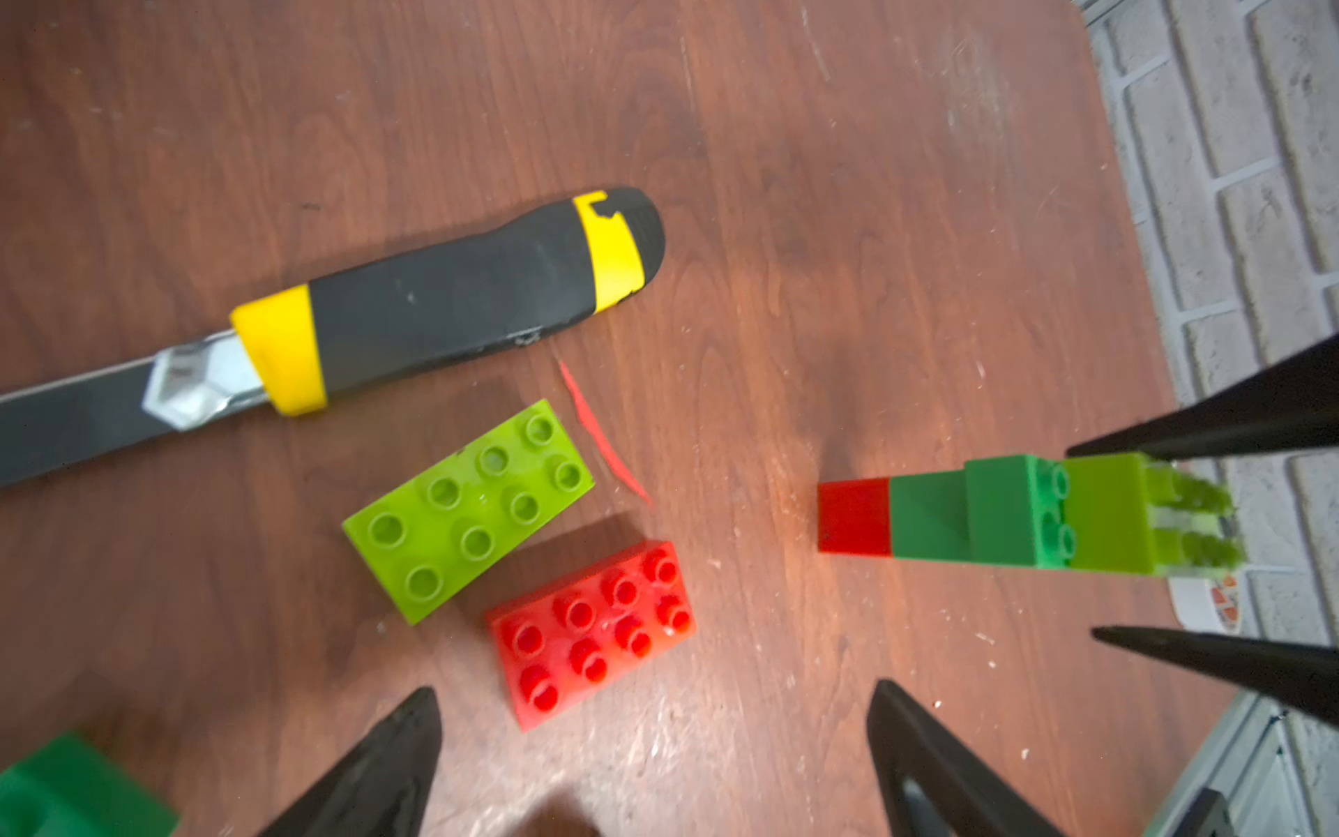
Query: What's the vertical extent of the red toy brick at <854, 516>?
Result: 1.3 inches.
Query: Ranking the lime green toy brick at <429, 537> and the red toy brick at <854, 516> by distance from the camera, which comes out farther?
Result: The red toy brick.
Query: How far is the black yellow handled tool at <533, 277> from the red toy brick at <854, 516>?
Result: 6.3 inches.
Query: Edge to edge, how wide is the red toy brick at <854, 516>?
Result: 1.3 inches.
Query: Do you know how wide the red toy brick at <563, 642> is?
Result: 1.3 inches.
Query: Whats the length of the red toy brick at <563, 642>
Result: 2.4 inches.
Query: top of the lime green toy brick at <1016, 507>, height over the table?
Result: 3.8 inches.
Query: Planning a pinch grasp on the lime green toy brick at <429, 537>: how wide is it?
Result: 1.2 inches.
